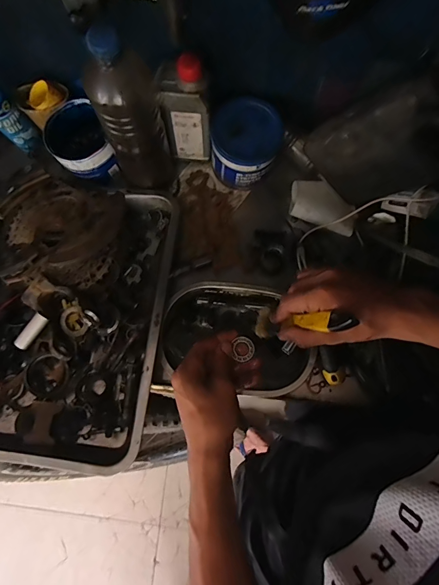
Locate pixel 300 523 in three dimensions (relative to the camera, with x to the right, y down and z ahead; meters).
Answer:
(0.083, 0.236, 0.379)

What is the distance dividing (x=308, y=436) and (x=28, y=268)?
0.417 m

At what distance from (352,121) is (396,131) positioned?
0.054 metres

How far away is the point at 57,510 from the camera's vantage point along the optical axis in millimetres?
1271

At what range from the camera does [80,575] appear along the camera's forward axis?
1.233 meters

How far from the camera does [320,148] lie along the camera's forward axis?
20.65 inches

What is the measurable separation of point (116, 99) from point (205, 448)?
37.1 cm

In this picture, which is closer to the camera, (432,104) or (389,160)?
(432,104)

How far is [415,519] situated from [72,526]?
135.5 centimetres

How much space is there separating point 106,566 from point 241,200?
128.2 centimetres

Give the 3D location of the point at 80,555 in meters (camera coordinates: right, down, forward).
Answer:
(-0.468, 0.885, 1.247)

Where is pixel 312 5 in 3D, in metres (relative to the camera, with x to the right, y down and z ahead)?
(0.096, -0.297, 0.383)

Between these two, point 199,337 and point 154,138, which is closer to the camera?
point 154,138

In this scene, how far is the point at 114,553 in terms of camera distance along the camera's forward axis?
1.225 m

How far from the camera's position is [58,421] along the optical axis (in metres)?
0.485

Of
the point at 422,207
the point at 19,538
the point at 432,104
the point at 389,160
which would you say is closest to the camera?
the point at 432,104

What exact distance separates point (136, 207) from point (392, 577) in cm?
51.4

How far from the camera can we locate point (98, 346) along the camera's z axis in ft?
1.740

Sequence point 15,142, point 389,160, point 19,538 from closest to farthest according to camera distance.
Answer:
point 389,160 < point 15,142 < point 19,538

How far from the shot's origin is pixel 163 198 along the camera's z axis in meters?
0.563

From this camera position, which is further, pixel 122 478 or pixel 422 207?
pixel 122 478

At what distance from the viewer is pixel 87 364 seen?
0.526m

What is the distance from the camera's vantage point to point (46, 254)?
0.491m
